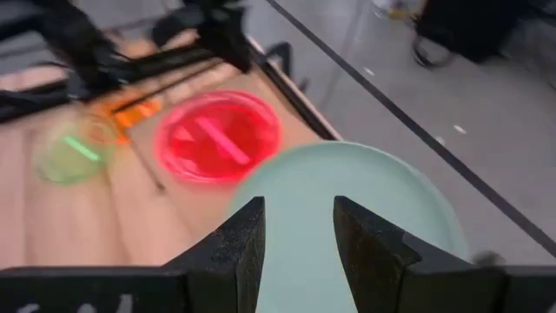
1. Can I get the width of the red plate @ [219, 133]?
158 millimeters
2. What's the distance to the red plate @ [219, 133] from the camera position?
384 millimeters
